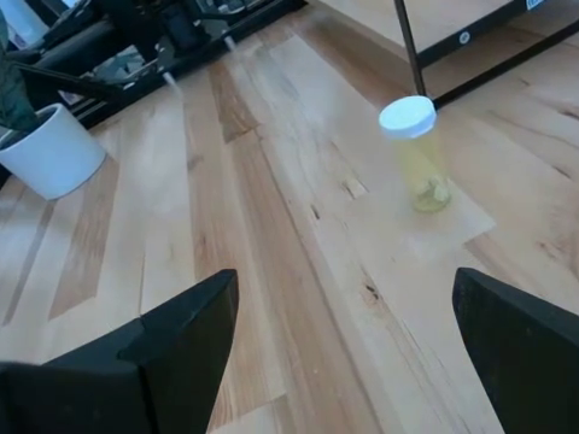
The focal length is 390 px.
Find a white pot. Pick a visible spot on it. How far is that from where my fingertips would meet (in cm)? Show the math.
Where the fingertips would meet: at (345, 283), depth: about 10.9 cm
White pot: at (56, 157), depth: about 44.5 cm
Ahead = object depth - fingertip depth = 44.5 - 10.9 = 33.6 cm
Right of the fingertips: about -29.8 cm
Down from the fingertips: about -8.6 cm
Distance = sqrt(ahead^2 + right^2 + down^2) = sqrt(33.6^2 + (-29.8)^2 + (-8.6)^2) = 45.7 cm
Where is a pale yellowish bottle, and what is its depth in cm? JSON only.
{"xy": [409, 115], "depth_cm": 18.6}
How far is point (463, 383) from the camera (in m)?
0.157
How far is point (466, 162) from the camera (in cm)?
23.9
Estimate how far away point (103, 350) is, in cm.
6.2
